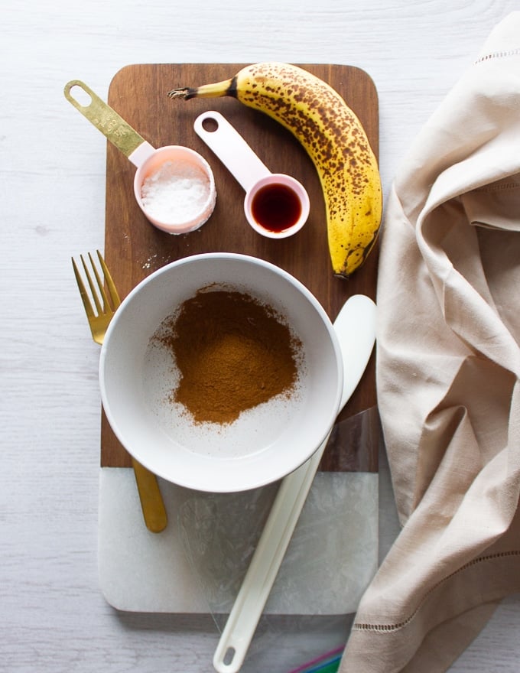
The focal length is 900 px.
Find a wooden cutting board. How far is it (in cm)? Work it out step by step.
Position in the image: (229, 213)
Edges: (165, 66), (355, 470)
Size in the image = √((355 - 165)² + (470 - 66)²) = 446 px
Actual size ≈ 31.4 cm
Depth = focal length × actual size / size in the image = 900 × 31.4 / 446 = 63.4 cm
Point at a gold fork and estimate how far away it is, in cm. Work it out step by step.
Position in the image: (99, 330)
Edges: (90, 255), (159, 532)
Size in the image = √((159 - 90)² + (532 - 255)²) = 285 px
Actual size ≈ 19.8 cm
Depth = focal length × actual size / size in the image = 900 × 19.8 / 285 = 62.5 cm
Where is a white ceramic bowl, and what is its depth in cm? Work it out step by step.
Position in the image: (255, 427)
Edges: (104, 343), (333, 421)
Size in the image = √((333 - 104)² + (421 - 343)²) = 242 px
Actual size ≈ 15.9 cm
Depth = focal length × actual size / size in the image = 900 × 15.9 / 242 = 59.1 cm
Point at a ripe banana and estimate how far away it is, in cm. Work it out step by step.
Position in the image: (321, 145)
Edges: (258, 64), (376, 237)
Size in the image = √((376 - 258)² + (237 - 64)²) = 209 px
Actual size ≈ 14.3 cm
Depth = focal length × actual size / size in the image = 900 × 14.3 / 209 = 61.6 cm
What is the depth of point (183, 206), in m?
0.623
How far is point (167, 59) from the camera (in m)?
0.655
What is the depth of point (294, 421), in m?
0.600
